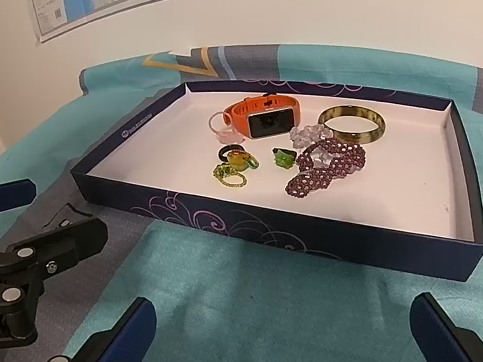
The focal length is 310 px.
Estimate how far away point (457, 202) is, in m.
0.195
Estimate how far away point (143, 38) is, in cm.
43.8
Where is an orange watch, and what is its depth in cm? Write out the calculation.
Pixel: (263, 116)
Edge pixels: (226, 124), (299, 108)
Apparent span = sqrt((299 - 226)**2 + (124 - 108)**2) = 75 px
Real span ~ 7.0 cm
Depth = focal length * real span / apparent span = 310 * 7.0 / 75 = 28.9 cm
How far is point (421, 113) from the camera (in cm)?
27.2
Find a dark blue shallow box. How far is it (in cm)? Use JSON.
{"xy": [388, 194], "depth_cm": 20.8}
